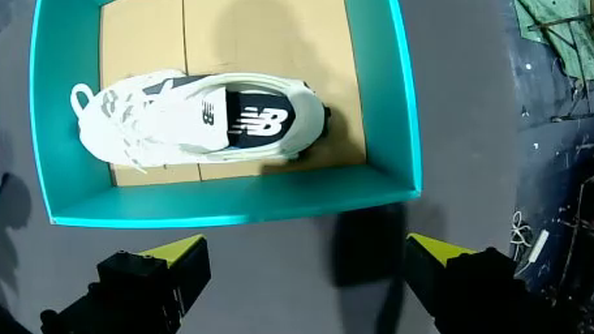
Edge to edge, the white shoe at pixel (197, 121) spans 79 mm.
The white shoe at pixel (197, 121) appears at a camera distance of 234 mm.
